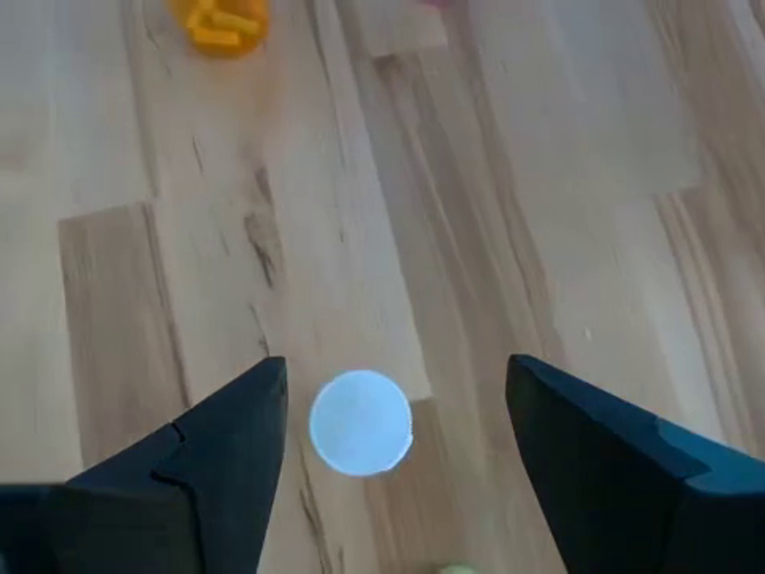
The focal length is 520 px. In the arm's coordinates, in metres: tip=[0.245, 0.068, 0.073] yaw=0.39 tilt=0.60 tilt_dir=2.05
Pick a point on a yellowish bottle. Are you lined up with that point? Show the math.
Yellowish bottle: at (223, 24)
Where the gripper would land if lowered straight down: (397, 394)
Gap right in the image ≈ -0.071 m
Gap up in the image ≈ 0.151 m
Image right, in the arm's axes = (cos(yaw), sin(yaw)) = (cos(0.39), sin(0.39)) = (0.925, 0.380)
Image up, in the arm's axes = (-sin(yaw), cos(yaw)) = (-0.380, 0.925)
Move = gap right × image right + gap up × image up = -0.071 × (0.925, 0.380) + 0.151 × (-0.380, 0.925) = (-0.123, 0.113) m
New position = tip + move = (0.245, 0.068) + (-0.123, 0.113) = (0.122, 0.181) m
Distance to move = √((-0.123)² + 0.113²) = 0.167 m
Lined up (within 0.02 m)? 0.167 ≥ 0.02, so no
